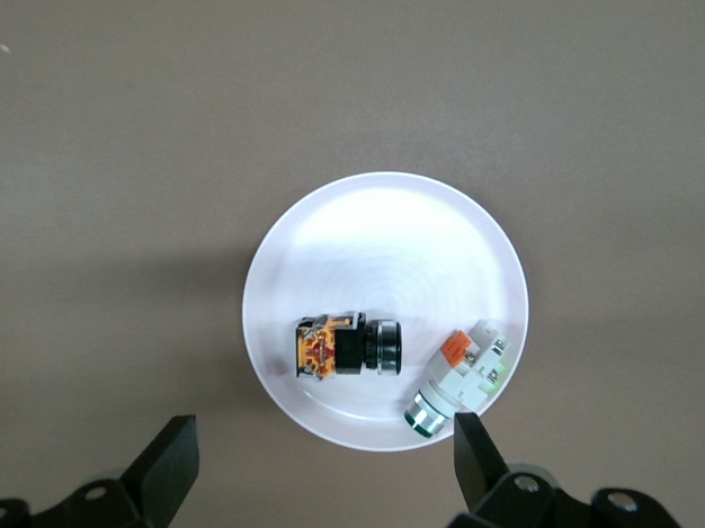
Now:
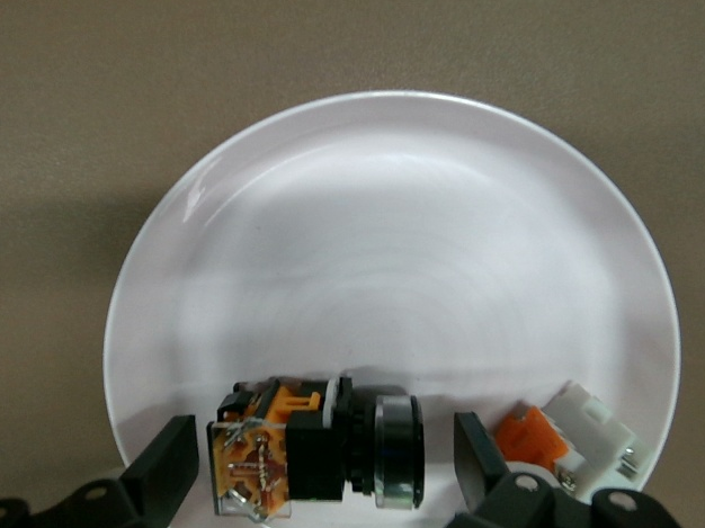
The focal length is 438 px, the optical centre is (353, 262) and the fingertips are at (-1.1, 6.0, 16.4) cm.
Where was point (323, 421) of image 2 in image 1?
[353, 326]
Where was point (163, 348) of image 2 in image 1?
[270, 297]
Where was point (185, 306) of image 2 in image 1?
[281, 278]
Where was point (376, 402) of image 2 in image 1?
[378, 324]
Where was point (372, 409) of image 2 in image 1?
[376, 327]
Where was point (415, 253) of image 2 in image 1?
[398, 249]
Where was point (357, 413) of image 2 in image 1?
[368, 328]
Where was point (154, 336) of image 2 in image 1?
[266, 292]
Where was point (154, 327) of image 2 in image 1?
[266, 286]
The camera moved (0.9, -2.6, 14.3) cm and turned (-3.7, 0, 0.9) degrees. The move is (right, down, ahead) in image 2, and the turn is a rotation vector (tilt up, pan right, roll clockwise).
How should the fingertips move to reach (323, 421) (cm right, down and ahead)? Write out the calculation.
Match in image 1: (353, 326)
Lens distortion: small
Without the rotation = (353, 326) rotated by (3.7, 0, -0.9) degrees = (354, 297)
Parallax in y = 297 − 421 = -124 px
Pixels from centre = 297 − 262 = 35 px
Depth = (focal length × move down − pixels from centre × move ahead) ÷ parallax = (438 × (-2.6) − 35 × 14.3) ÷ (-124) = (-1138.8 − 500.5) ÷ (-124) = -1639.3 ÷ (-124) = 13.2 cm
Right of the camera = (x − centre x) × depth ÷ focal length = (323 − 353) × 13.2 ÷ 438 = -0.9 cm
Down from the camera = (y − centre y) × depth ÷ focal length = (421 − 262) × 13.2 ÷ 438 = 4.8 cm
Offset = (right, down, depth) − fingertips = (-0.9, 4.8, 13.2) − (-1.1, 6.0, 16.4) = (0.2, -1.2, -3.2) cm
Between the fingers? maybe
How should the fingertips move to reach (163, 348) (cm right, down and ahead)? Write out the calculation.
Match in image 1: (270, 297)
Lens distortion: small
Without the rotation = (270, 297) rotated by (3.7, 0, -0.9) degrees = (271, 270)
Parallax in x = 271 − 163 = 108 px
Pixels from centre = 271 − 353 = -82 px
Depth = (focal length × move right − pixels from centre × move ahead) ÷ parallax = (438 × 0.9 − (-82) × 14.3) ÷ 108 = (394.2 − (-1172.6)) ÷ 108 = 1566.8 ÷ 108 = 14.5 cm
Right of the camera = (x − centre x) × depth ÷ focal length = (163 − 353) × 14.5 ÷ 438 = -6.3 cm
Down from the camera = (y − centre y) × depth ÷ focal length = (348 − 262) × 14.5 ÷ 438 = 2.8 cm
Offset = (right, down, depth) − fingertips = (-6.3, 2.8, 14.5) − (-1.1, 6.0, 16.4) = (-5.2, -3.2, -1.9) cm
Between the fingers? no
